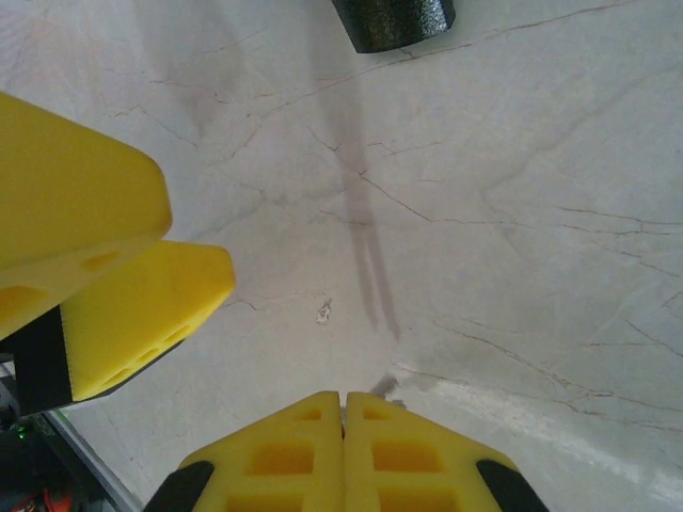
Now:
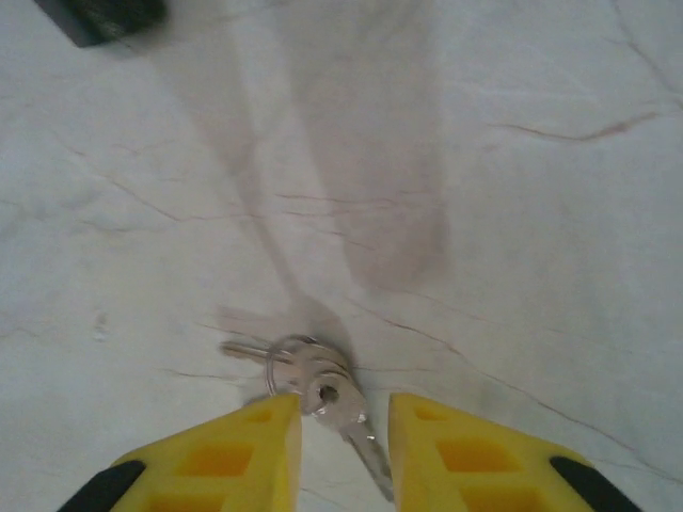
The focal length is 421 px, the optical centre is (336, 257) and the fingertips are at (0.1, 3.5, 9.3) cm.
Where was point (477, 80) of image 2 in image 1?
out of view
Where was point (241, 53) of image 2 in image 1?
[538, 60]
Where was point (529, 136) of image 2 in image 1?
out of view
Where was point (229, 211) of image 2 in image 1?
[493, 218]
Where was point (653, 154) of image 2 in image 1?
out of view
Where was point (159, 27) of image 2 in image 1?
[445, 33]
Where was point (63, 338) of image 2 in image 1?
[282, 315]
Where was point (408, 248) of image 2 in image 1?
out of view
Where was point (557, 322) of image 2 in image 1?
out of view
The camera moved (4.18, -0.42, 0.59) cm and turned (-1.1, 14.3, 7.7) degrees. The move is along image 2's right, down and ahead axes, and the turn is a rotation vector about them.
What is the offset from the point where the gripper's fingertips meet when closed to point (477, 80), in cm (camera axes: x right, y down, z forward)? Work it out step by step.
Match in image 1: out of view, so can't triangulate
Depth ~ 8.9 cm
Right of the camera = (x - centre x) * depth / focal length = (477 - 336) * 8.9 / 421 = 3.0 cm
Down from the camera = (y - centre y) * depth / focal length = (80 - 257) * 8.9 / 421 = -3.7 cm
From the fingertips = (right, down, depth) - fingertips = (3.0, -3.7, 8.9) - (0.1, 3.5, 9.3) = (2.9, -7.2, -0.4) cm
If I closed now, would that point be between the fingertips? no
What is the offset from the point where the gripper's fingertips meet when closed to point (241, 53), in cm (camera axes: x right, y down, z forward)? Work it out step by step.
Match in image 1: (538, 60)
Lens distortion: small
Corrected for the turn = (538, 60) rotated by (1.1, -14.3, -7.7) degrees = (396, 48)
Disparity in x = 396 - 241 = 155 px
Pixels from centre = 396 - 336 = 60 px
Depth = (focal length * move right - pixels from centre * move ahead) / disparity = (421 * 4.18 - 60 * 0.59) / 155 = (1759.78 - 35.4) / 155 = 1724.38 / 155 = 11.1 cm
Right of the camera = (x - centre x) * depth / focal length = (241 - 336) * 11.1 / 421 = -2.5 cm
Down from the camera = (y - centre y) * depth / focal length = (53 - 257) * 11.1 / 421 = -5.4 cm
From the fingertips = (right, down, depth) - fingertips = (-2.5, -5.4, 11.1) - (0.1, 3.5, 9.3) = (-2.6, -8.9, 1.8) cm
If I closed now, would that point be between the fingertips? no
